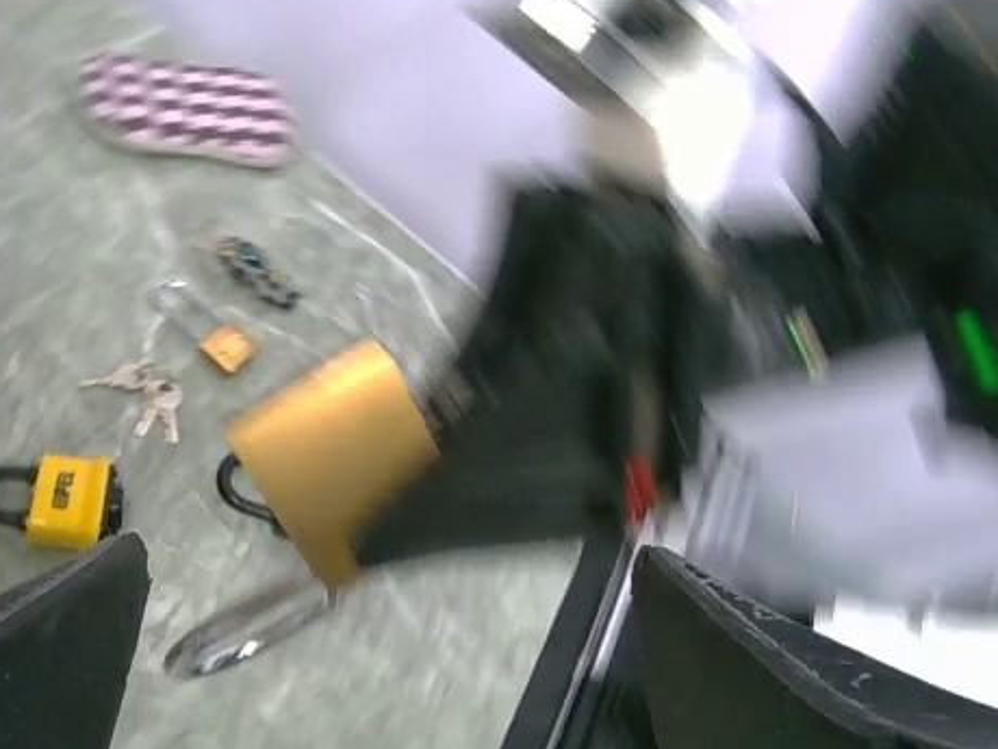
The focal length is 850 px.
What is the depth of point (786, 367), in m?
0.251
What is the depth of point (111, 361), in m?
0.496
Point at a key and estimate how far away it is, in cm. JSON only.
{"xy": [161, 391], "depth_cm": 50.2}
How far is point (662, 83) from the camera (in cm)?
21.3
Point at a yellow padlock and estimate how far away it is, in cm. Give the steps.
Location: (74, 489)
Endpoints: (47, 454), (47, 548)
Size in pixels = 548 - 454 = 94 px
Actual size ≈ 4.7 cm
Distance from the camera = focal length · actual size / size in pixels = 850 · 4.7 / 94 = 42.5 cm
